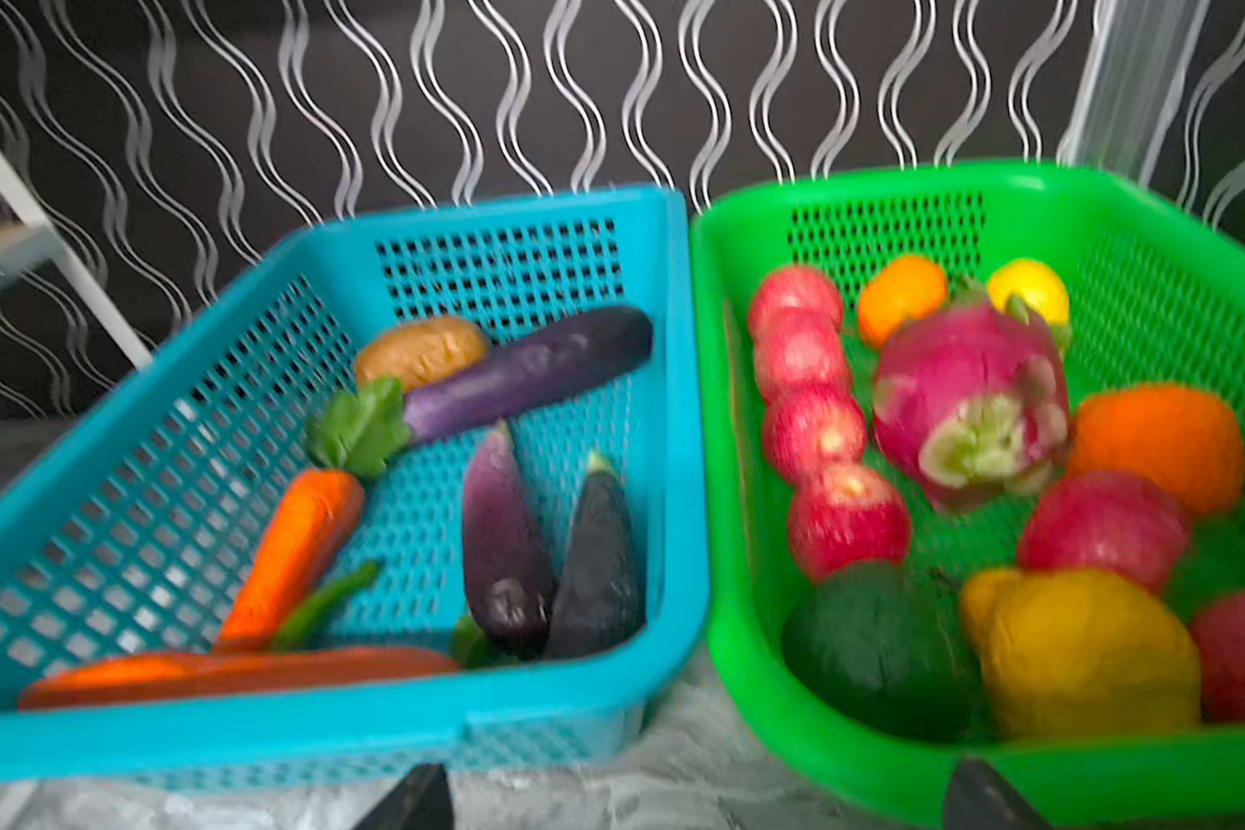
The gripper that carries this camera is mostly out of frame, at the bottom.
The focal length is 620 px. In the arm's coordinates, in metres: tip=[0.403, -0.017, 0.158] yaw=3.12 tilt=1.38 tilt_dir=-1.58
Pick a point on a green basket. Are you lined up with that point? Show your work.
Green basket: at (1091, 789)
Where the gripper would land if lowered vertically: below the picture
Offset right in the picture ≈ 0.089 m
Offset up in the picture ≈ 0.023 m
Picture right, in the arm's axes = (cos(yaw), sin(yaw)) = (cos(3.12), sin(3.12)) = (-1.000, 0.022)
Picture up, in the arm's axes = (-sin(yaw), cos(yaw)) = (-0.022, -1.000)
Move = offset right × picture right + offset up × picture up = 0.089 × (-1.000, 0.022) + 0.023 × (-0.022, -1.000) = (-0.090, -0.021) m
New position = tip + move = (0.403, -0.017) + (-0.090, -0.021) = (0.313, -0.038) m
Distance to move = √((-0.090)² + (-0.021)²) = 0.092 m
Lined up (within 0.02 m)? 0.092 ≥ 0.02, so no
